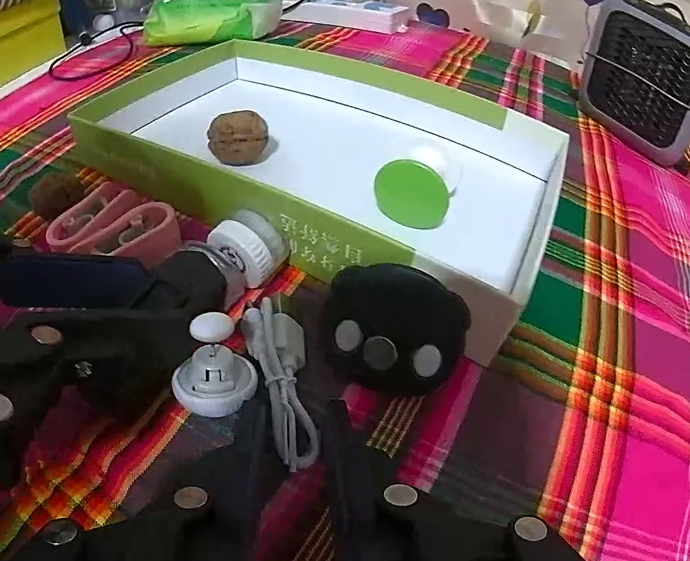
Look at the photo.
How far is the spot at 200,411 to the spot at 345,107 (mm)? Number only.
223
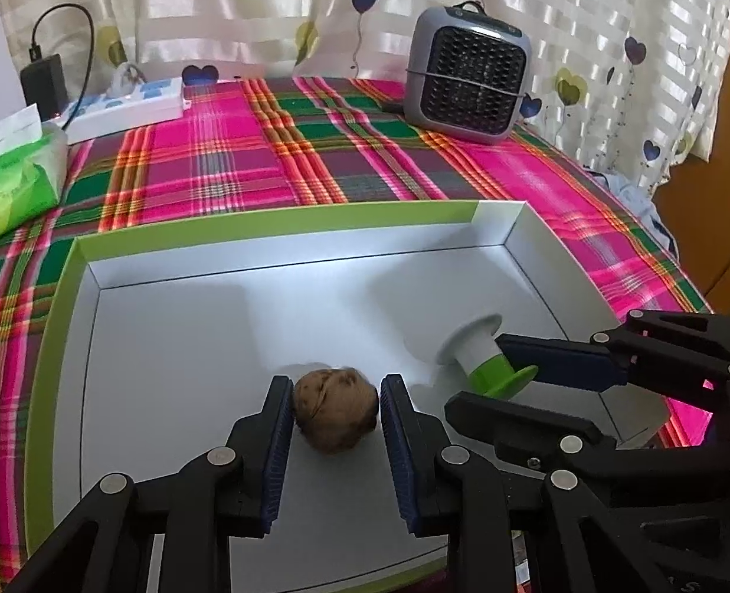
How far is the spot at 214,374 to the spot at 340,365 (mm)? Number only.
52
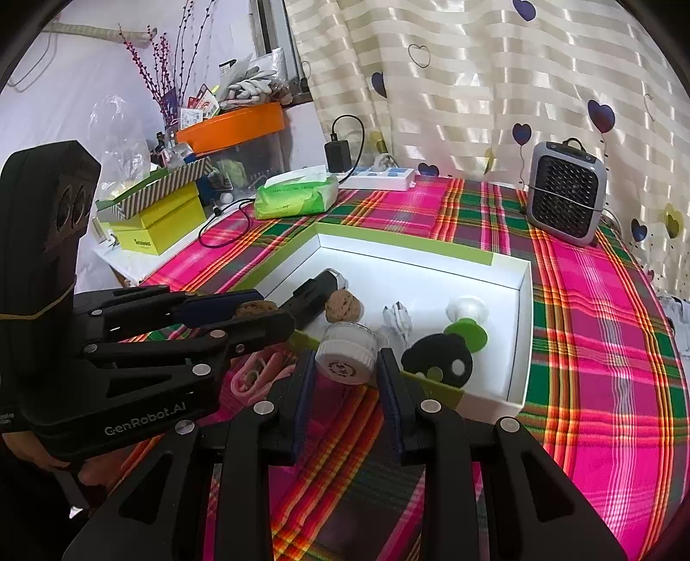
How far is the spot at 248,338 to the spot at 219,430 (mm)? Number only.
56
